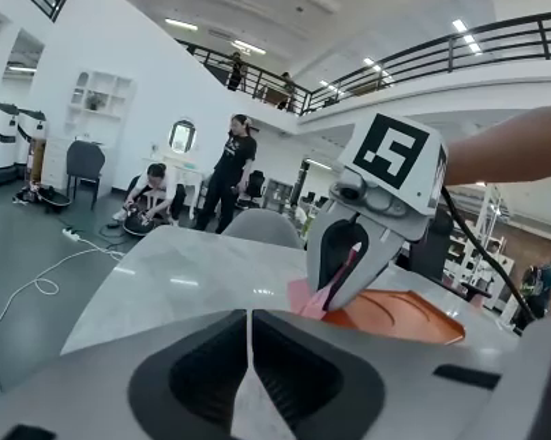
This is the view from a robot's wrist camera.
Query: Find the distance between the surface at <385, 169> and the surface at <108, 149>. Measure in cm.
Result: Straight line: 355.2 centimeters.
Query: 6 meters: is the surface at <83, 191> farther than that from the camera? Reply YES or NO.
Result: NO
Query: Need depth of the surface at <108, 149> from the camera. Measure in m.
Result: Its depth is about 2.390 meters.
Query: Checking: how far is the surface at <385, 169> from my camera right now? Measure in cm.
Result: It's roughly 16.7 centimeters from the lens.
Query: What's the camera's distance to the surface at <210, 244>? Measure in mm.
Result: Depth: 490 millimeters.
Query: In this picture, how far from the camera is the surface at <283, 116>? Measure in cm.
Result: About 503.4 centimeters.
